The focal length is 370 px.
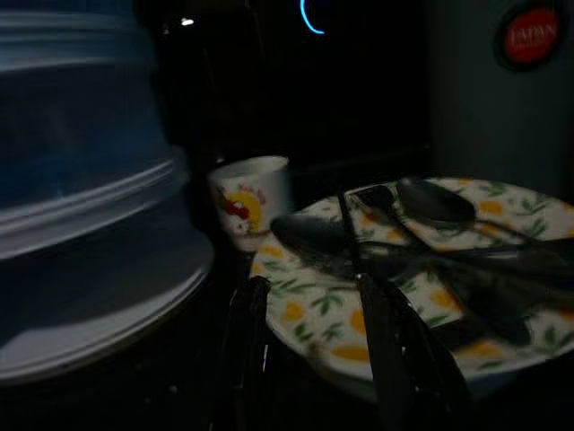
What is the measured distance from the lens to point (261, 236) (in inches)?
14.14

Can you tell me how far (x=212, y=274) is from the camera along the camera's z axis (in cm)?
34.3

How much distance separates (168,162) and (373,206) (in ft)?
0.544

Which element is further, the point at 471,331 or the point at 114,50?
the point at 114,50

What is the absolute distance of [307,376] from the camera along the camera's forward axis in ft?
0.692

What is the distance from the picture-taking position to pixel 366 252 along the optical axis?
0.216m

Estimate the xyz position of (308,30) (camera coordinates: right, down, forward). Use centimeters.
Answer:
(2.1, -20.1, 39.9)

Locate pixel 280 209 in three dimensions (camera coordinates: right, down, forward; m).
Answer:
(-0.009, -0.004, 0.357)

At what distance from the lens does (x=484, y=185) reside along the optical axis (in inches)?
10.33

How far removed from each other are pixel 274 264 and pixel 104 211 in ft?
0.395

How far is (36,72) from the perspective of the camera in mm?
218

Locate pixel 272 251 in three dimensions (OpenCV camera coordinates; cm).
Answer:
(-1.2, 2.6, 24.3)

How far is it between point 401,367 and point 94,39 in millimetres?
268

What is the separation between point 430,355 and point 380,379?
0.054 ft

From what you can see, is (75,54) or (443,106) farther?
(443,106)

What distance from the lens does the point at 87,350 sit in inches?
9.89

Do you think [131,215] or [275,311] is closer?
[275,311]

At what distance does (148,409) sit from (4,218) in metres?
0.142

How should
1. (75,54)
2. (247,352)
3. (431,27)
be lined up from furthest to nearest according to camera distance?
(431,27) > (75,54) > (247,352)

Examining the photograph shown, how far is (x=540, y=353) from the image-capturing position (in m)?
0.140

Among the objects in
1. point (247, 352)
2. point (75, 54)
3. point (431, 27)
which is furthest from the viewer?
point (431, 27)

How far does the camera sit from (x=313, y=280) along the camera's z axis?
216 millimetres
